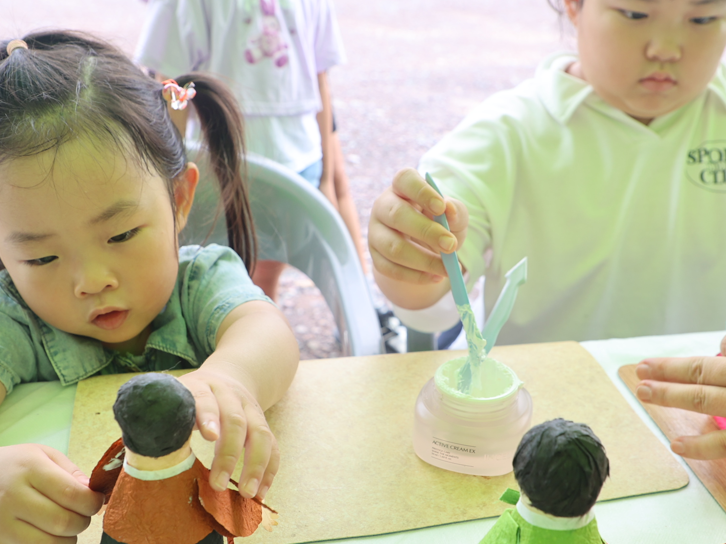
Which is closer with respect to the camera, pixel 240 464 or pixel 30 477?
pixel 30 477

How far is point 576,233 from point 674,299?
0.19 m

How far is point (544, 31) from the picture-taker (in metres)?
5.20

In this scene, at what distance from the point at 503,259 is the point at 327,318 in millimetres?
1246

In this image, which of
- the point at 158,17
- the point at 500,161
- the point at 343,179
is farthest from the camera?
the point at 343,179

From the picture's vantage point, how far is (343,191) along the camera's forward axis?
1950mm

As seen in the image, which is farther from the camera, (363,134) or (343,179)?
(363,134)

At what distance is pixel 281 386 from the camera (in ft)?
2.54

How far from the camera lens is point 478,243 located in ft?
3.58

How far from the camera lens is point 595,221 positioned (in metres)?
1.18

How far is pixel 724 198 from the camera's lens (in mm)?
1155

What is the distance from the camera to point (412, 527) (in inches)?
24.7

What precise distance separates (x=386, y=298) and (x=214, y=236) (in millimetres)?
291

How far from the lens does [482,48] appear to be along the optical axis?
15.3ft

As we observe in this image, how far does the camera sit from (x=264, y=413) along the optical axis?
29.9 inches

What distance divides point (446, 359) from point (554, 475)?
42 cm

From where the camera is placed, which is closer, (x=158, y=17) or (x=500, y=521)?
(x=500, y=521)

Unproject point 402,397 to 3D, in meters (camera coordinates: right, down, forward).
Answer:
(0.04, 0.12, 0.80)

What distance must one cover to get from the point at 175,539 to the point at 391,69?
3929 mm

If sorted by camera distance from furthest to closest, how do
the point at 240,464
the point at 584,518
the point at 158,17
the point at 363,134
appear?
the point at 363,134, the point at 158,17, the point at 240,464, the point at 584,518

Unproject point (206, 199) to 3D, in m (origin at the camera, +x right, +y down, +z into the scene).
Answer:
(-0.21, -0.10, 1.11)

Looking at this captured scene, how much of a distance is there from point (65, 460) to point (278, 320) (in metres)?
0.31

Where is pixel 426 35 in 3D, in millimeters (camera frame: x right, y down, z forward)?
(380, -1401, 4778)
